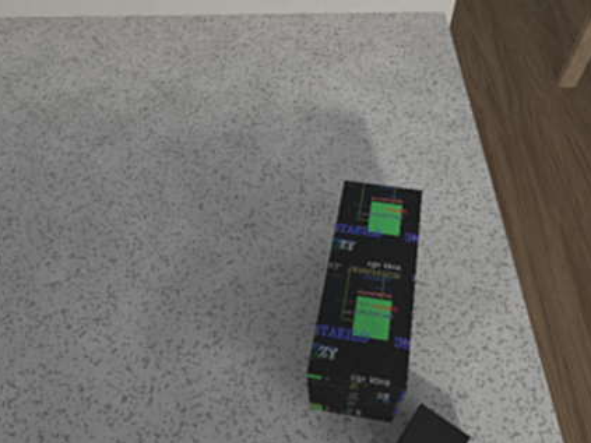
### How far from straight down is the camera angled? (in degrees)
around 37°

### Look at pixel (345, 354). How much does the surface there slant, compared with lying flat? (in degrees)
around 0°

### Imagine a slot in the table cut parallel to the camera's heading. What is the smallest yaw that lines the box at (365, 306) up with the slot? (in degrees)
around 16°

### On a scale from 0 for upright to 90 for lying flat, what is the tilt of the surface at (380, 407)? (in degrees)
around 0°

